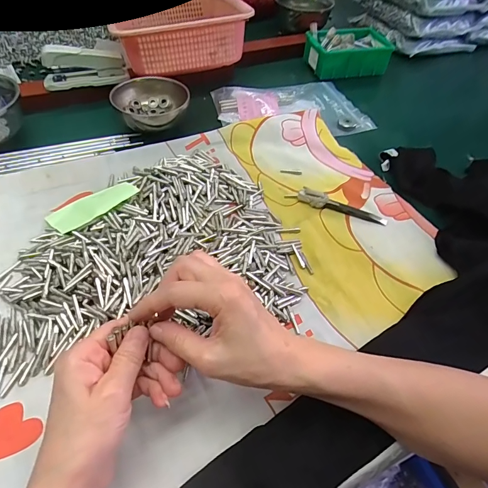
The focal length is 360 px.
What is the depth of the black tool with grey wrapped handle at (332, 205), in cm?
44.1
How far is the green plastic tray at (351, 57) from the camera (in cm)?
70.0
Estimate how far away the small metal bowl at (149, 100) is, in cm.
52.2
